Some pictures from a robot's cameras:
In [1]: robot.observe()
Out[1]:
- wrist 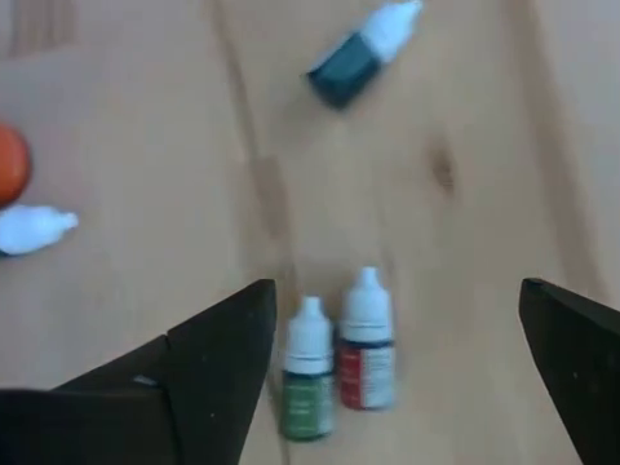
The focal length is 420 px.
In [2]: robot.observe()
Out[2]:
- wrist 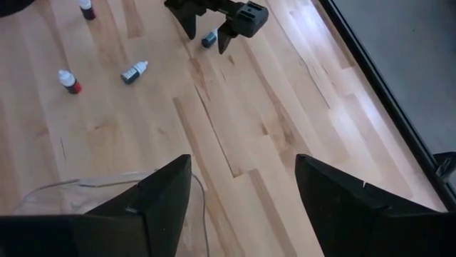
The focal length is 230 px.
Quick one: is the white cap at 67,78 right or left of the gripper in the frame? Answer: left
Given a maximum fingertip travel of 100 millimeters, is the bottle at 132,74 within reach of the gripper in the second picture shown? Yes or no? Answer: no
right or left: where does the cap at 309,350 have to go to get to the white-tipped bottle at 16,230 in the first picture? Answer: left
